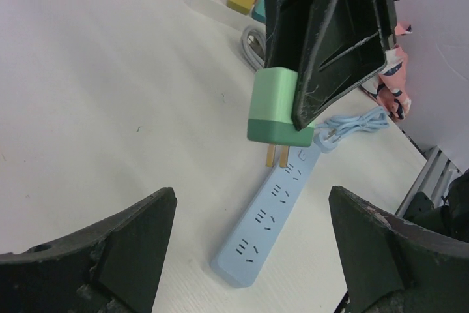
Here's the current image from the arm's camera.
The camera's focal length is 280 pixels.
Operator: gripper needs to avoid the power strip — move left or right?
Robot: Right.
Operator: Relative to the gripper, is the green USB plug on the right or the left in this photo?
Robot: Right.
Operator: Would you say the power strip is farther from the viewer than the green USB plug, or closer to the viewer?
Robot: Farther.
